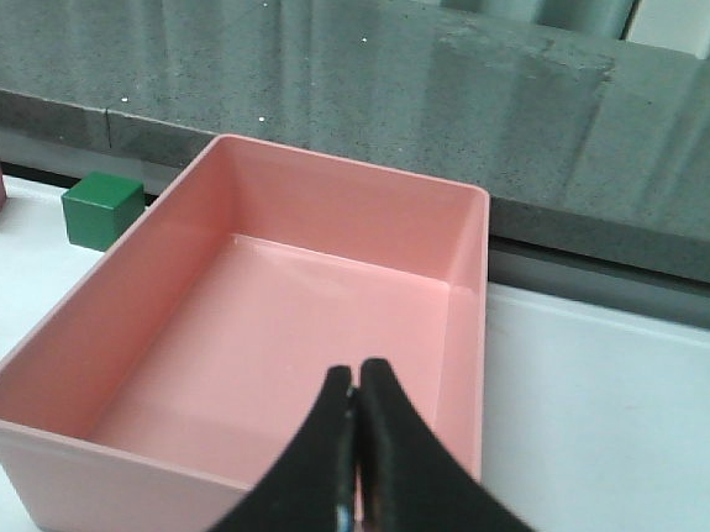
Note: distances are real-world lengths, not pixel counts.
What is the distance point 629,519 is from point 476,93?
19.35 inches

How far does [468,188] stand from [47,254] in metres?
0.366

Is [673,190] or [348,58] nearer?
[673,190]

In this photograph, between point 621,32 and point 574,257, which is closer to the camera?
point 574,257

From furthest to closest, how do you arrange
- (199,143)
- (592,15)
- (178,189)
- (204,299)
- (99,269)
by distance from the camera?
1. (592,15)
2. (199,143)
3. (204,299)
4. (178,189)
5. (99,269)

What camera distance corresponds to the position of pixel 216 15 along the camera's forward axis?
0.824 metres

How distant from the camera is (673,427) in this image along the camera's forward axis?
18.61 inches

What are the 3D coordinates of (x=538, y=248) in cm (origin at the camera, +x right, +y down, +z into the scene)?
(16.9, -1.6, 56.0)

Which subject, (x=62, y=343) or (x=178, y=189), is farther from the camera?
(x=178, y=189)

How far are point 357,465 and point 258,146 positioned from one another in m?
0.455

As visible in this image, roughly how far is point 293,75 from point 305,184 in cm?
21.0

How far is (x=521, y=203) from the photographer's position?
52.3 cm

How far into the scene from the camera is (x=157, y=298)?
453 millimetres

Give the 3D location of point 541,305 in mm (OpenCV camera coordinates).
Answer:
(174, 37, 570)

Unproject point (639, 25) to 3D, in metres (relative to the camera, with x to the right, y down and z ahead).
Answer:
(0.476, -0.404, 1.015)

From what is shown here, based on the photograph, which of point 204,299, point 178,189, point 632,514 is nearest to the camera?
point 632,514

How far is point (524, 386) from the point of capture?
484mm

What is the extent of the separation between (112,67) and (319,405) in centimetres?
62.7

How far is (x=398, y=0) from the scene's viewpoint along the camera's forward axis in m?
1.040

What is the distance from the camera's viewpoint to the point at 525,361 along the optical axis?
50.8 cm

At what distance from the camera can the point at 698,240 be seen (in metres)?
0.515

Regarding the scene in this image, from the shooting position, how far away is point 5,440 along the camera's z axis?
0.927 feet

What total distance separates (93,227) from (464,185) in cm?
32.2
